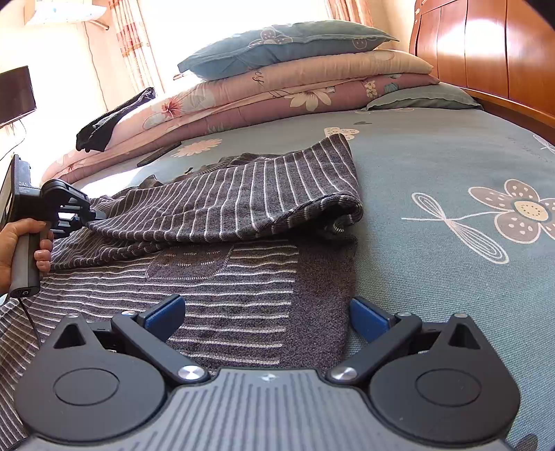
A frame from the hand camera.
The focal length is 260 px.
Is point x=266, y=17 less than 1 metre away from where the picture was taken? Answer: no
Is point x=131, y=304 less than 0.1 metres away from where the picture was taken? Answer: no
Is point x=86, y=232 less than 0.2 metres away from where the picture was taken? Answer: no
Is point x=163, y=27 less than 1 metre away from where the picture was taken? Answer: no
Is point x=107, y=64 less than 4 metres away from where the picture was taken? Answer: yes
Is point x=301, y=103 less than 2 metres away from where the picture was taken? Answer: yes
